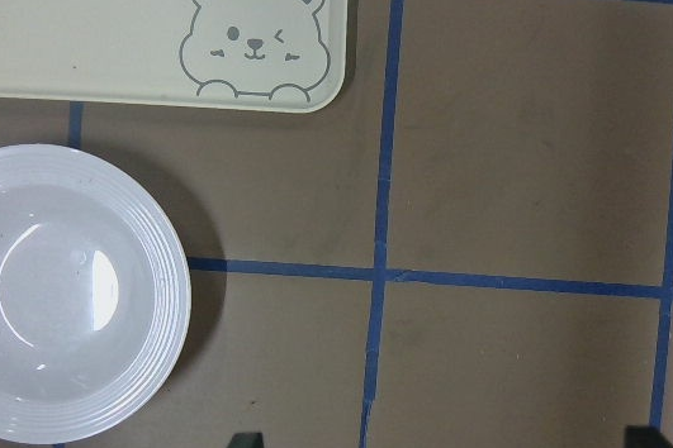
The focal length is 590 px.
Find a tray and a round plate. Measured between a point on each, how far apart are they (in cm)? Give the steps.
Tray: at (212, 18), depth ≈ 46.0 cm
Round plate: at (91, 290), depth ≈ 46.1 cm
Offset across the image ≈ 23.5 cm
Depth offset = 46.1 - 46.0 = 0.1 cm
Straight-line distance = √(offset across the image² + depth offset²) = √(23.5² + 0.1²) = 23.5 cm
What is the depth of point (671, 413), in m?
0.493
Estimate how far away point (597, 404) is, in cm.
49.0
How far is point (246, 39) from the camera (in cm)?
46.2
